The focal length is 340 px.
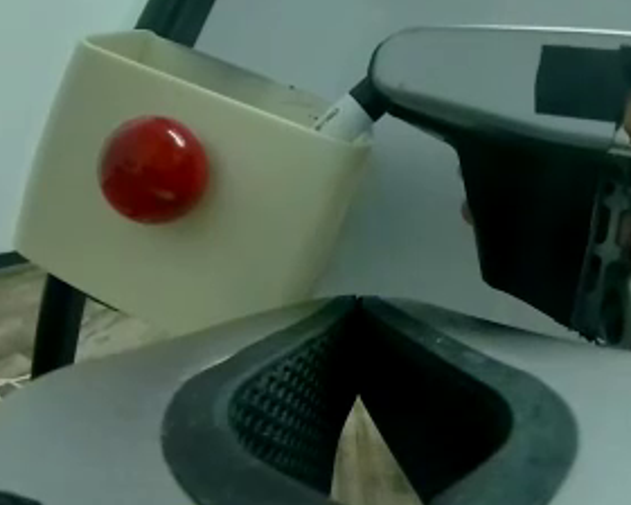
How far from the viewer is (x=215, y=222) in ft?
0.352

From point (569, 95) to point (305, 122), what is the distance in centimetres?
10.9

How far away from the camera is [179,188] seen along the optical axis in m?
0.091

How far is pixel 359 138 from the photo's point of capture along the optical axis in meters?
0.124

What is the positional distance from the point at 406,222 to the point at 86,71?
190 mm

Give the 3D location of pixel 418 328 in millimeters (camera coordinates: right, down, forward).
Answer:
(23, 18, 80)

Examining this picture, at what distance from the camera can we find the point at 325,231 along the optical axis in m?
0.115

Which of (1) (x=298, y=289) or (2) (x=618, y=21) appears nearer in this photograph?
(1) (x=298, y=289)

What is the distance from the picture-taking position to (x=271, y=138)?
10.0cm

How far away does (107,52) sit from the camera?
90mm

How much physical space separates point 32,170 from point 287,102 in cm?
10.7

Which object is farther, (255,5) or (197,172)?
(255,5)

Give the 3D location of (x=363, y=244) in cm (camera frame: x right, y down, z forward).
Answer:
(3.1, -0.4, 21.9)

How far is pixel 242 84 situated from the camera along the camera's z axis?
0.470 feet

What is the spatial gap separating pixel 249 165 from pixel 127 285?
5.9cm

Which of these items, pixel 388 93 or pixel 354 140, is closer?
pixel 388 93

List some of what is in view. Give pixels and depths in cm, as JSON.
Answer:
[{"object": "red knob", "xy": [152, 165], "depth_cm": 8.4}, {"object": "tray", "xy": [194, 228], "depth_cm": 10.7}]

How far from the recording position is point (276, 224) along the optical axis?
0.359ft
